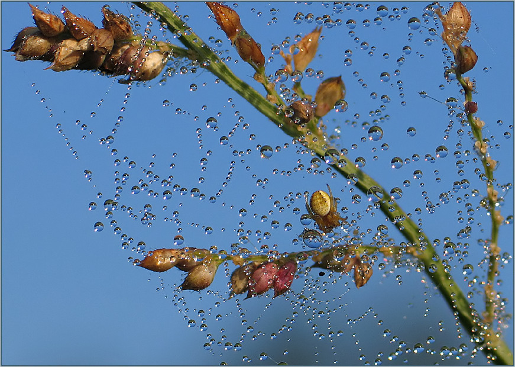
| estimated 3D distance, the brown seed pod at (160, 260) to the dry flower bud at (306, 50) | 2 centimeters |
